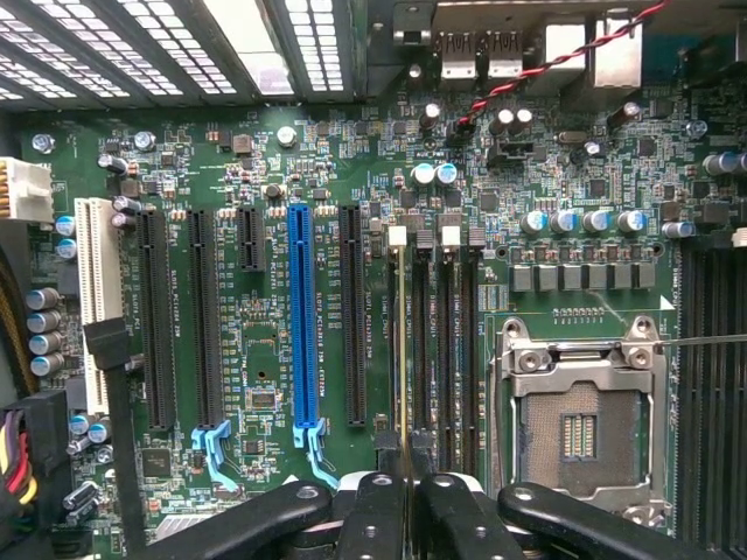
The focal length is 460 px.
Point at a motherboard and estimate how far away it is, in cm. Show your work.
Pixel: (333, 277)
Edge pixels: (55, 331), (678, 304)
Size in the image = √((678 - 55)² + (331 - 304)²) = 624 px
Physical size ≈ 26.4 cm
Distance from the camera = focal length × physical size / size in the image = 460 × 26.4 / 624 = 19.5 cm
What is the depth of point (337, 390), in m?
0.195
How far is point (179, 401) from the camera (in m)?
0.194
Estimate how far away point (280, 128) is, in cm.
18.6
